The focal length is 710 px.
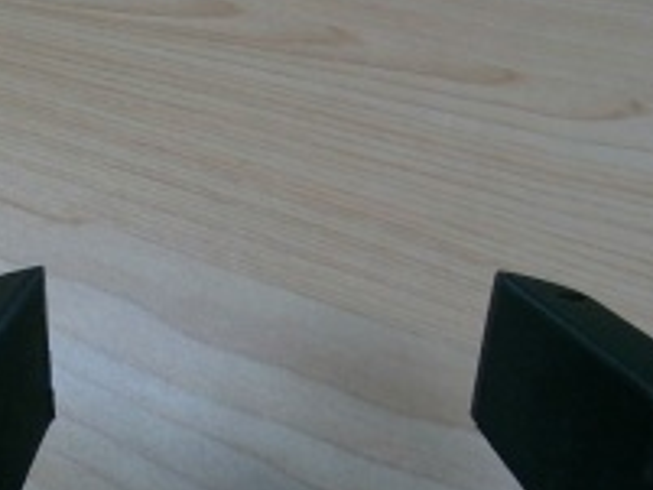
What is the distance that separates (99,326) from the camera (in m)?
0.15

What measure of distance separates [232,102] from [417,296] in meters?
0.08

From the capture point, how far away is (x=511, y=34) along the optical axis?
227 mm

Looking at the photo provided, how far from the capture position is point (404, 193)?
18.1 centimetres

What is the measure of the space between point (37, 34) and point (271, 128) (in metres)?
0.08

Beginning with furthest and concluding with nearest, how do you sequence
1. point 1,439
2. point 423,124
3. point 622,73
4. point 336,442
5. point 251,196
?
point 622,73, point 423,124, point 251,196, point 336,442, point 1,439

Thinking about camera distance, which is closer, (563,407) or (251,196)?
(563,407)

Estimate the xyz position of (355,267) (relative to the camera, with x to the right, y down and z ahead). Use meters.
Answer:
(0.006, 0.005, 0.165)

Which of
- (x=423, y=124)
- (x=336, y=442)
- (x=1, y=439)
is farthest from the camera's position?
(x=423, y=124)

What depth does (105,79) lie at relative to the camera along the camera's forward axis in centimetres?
19.6

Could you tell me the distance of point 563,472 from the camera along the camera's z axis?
3.41 inches

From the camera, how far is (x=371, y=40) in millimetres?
219

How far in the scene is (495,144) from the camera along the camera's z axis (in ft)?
0.64

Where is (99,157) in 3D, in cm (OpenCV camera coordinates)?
(-5.9, -2.3, 17.7)

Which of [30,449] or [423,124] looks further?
[423,124]

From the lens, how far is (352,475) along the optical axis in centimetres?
13.4

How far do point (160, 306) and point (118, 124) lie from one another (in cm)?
6.1

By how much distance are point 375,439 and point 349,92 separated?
0.336ft

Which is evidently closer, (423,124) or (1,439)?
(1,439)

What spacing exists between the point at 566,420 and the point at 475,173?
0.357ft

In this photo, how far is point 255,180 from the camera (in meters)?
0.18

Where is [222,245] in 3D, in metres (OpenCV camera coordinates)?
(-0.024, 0.000, 0.164)

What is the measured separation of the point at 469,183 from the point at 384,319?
0.05 metres
